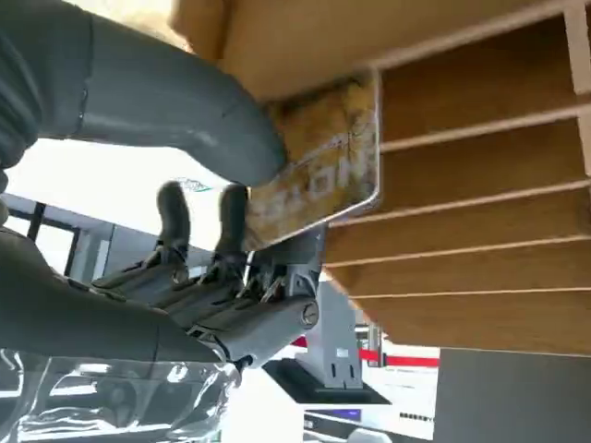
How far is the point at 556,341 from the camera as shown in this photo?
0.542 feet

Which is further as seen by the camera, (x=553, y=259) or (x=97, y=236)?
(x=97, y=236)

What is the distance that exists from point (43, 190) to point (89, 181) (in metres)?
0.07

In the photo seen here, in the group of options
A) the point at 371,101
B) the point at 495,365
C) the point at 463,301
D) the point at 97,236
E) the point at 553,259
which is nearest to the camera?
the point at 371,101

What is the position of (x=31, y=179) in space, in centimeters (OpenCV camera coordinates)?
(-26.5, -4.2, 38.9)

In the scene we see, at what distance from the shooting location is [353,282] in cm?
19.6

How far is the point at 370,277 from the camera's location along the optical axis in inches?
7.64

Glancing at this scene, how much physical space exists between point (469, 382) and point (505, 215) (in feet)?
0.62

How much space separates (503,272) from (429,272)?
1.17 inches

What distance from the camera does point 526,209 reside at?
5.48 inches

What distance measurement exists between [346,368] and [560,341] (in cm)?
144.4

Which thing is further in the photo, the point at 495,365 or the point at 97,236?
the point at 97,236

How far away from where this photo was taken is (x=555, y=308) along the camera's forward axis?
0.17 meters

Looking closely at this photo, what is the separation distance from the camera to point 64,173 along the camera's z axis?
373 mm

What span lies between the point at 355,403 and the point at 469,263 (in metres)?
1.43

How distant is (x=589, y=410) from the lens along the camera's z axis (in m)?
0.23

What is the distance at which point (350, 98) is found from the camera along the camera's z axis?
0.377 feet

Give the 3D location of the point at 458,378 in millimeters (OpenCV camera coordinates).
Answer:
(118, 114, 290)

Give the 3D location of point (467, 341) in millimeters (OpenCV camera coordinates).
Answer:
(80, 56, 186)

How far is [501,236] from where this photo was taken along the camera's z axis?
140 mm

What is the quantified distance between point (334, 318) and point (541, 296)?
1433 millimetres

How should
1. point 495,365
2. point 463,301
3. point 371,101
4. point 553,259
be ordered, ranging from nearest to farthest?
point 371,101, point 553,259, point 463,301, point 495,365

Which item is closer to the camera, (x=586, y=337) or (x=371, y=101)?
(x=371, y=101)
